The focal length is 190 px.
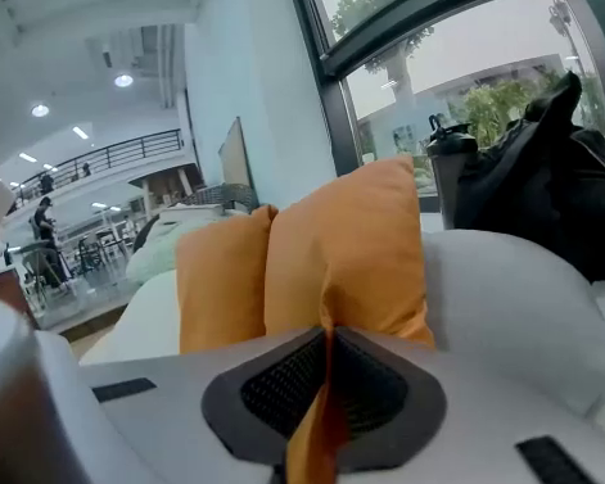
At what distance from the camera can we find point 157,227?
658mm

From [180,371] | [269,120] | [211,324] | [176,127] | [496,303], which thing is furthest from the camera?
[176,127]

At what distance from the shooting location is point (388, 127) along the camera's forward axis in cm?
61.3

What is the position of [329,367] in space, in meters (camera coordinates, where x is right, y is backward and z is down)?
(0.014, -0.105, 0.076)

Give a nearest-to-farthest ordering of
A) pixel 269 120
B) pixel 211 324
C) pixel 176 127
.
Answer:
pixel 211 324 → pixel 269 120 → pixel 176 127

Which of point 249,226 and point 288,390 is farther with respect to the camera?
point 249,226

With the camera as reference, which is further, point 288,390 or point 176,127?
point 176,127

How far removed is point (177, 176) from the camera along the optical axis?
5.081ft

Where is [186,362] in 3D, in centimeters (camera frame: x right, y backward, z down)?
(-4.5, -6.3, 4.6)

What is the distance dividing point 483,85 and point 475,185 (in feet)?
1.47

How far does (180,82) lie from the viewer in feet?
13.95

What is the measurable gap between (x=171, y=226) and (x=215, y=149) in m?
1.14

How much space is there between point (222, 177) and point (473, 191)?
161.0 cm

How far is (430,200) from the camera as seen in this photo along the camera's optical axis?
0.51 metres

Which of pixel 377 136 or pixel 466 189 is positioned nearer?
pixel 466 189

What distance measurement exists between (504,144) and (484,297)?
24.4cm

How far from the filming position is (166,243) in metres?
0.51

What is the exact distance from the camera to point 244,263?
0.21m

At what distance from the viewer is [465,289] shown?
13.2cm

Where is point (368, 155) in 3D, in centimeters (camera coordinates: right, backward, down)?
(17.1, -46.5, -23.1)

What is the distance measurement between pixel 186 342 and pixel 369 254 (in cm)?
21.6

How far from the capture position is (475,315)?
11.5 centimetres

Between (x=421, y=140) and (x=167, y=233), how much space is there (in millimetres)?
931
